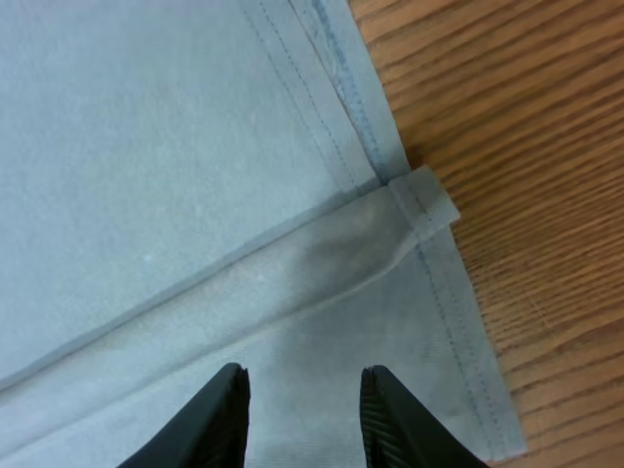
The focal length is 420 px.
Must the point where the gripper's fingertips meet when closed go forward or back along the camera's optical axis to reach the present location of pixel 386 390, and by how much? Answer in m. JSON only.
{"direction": "back", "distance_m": 0.017}

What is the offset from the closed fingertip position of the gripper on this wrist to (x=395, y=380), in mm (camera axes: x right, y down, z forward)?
(19, -6, -12)

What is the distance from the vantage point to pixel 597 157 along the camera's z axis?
15.1 centimetres

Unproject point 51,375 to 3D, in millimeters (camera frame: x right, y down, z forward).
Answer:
(-128, 70, 204)

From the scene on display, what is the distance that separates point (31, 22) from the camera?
0.526 feet

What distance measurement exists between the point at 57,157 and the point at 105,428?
135 mm

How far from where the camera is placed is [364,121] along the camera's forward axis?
0.157 m

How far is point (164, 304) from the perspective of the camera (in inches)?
7.34

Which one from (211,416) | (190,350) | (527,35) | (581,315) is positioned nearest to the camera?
(211,416)

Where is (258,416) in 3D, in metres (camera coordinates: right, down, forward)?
(-0.025, 0.086, 0.197)

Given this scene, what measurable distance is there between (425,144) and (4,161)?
0.576 ft

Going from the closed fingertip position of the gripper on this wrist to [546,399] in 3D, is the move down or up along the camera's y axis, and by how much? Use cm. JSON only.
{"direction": "down", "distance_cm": 3.5}

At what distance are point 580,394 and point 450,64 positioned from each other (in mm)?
144

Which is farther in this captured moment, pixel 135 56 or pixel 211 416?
pixel 135 56

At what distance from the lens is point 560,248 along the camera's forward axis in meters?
0.161

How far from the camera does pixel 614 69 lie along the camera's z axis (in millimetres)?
143

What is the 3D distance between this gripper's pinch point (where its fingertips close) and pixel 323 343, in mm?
89

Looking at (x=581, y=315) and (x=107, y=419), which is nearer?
(x=581, y=315)

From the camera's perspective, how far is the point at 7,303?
19.6 centimetres

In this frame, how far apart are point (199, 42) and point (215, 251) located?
8.2cm

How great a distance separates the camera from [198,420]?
0.065 meters

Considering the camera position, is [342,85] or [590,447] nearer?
[342,85]

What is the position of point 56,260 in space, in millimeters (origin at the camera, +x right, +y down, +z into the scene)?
(-115, 12, 187)

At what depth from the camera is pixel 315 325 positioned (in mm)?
181

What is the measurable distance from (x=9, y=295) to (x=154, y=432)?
0.095 m

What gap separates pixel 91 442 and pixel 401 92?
0.733 feet

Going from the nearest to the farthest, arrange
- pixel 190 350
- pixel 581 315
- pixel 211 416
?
pixel 211 416 → pixel 581 315 → pixel 190 350
